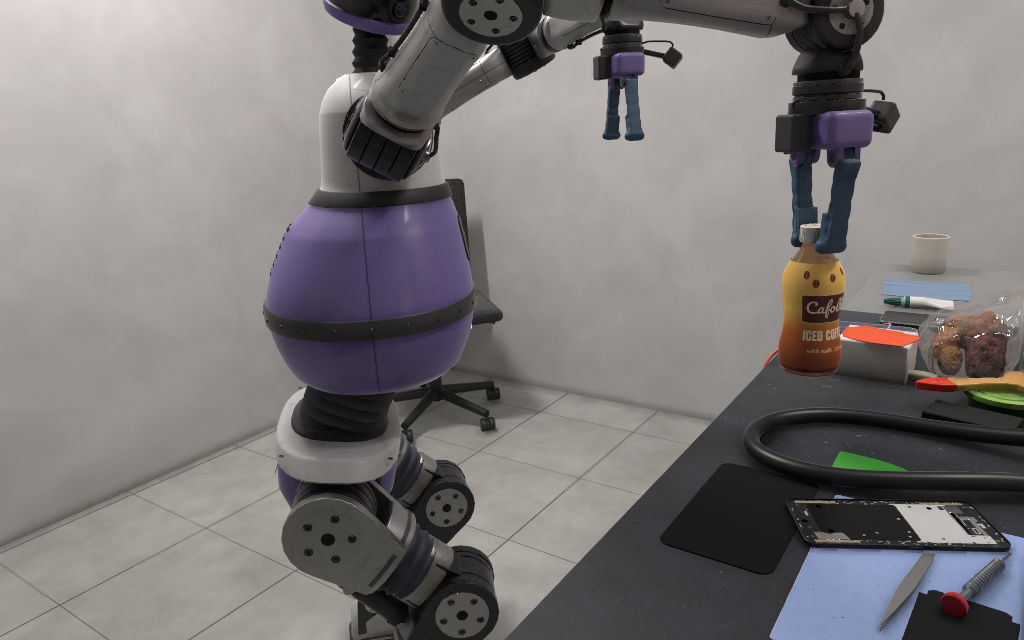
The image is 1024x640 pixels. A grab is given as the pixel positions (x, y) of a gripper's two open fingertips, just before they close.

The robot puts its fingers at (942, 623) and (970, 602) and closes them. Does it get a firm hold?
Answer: Yes

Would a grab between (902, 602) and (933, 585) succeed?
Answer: No

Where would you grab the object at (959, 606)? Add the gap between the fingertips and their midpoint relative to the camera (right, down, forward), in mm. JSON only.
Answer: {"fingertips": [[916, 596], [993, 627]], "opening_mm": 48, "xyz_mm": [312, 206, 503]}

